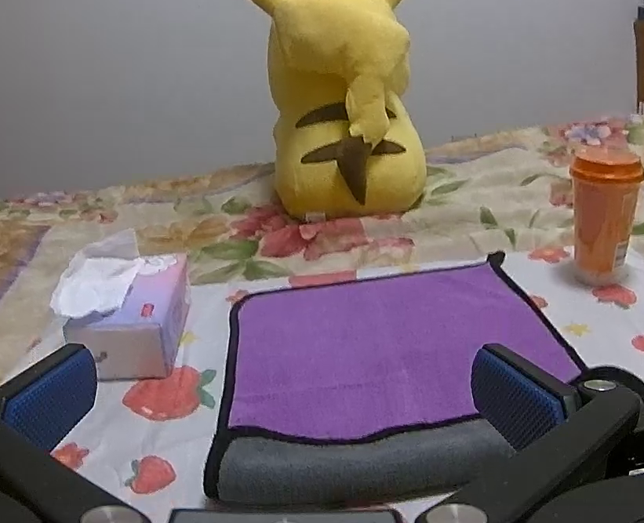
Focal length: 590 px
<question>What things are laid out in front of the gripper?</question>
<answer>Plush toy, tissue box, cloth, orange-lidded container, patterned fabrics</answer>
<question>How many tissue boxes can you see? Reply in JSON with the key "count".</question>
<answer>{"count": 1}</answer>
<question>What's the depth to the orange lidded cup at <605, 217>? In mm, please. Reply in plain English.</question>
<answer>I'd say 539 millimetres.</answer>
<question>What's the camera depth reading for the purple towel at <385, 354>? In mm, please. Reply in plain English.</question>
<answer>It's roughly 494 millimetres from the lens.</answer>
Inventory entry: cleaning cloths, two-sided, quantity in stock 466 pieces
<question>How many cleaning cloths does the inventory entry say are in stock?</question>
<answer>The entry lists 466 pieces in stock.</answer>
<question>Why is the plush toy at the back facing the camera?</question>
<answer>It isn't; its back is to the camera.</answer>
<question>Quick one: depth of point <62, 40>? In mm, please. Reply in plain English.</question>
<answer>I'd estimate 1625 millimetres.</answer>
